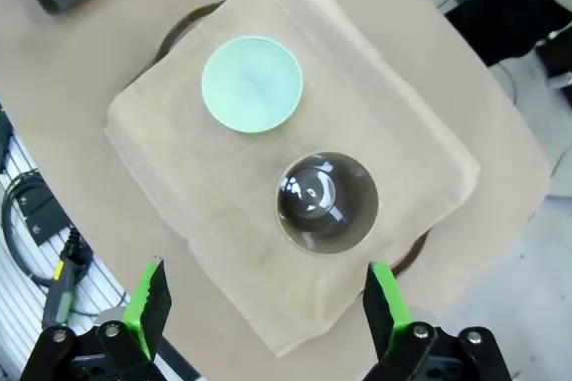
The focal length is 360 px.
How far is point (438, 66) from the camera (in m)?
0.439
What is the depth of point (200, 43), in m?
0.436
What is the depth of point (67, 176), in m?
0.461
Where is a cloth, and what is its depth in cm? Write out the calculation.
Location: (210, 177)
Edge pixels: (188, 243), (387, 65)
Span in the image = √((387 − 188)² + (243 − 65)²) = 267 px
Actual span ≈ 34.3 cm
Distance from the camera = focal length × actual span ÷ span in the image = 360 × 34.3 ÷ 267 = 46.2 cm
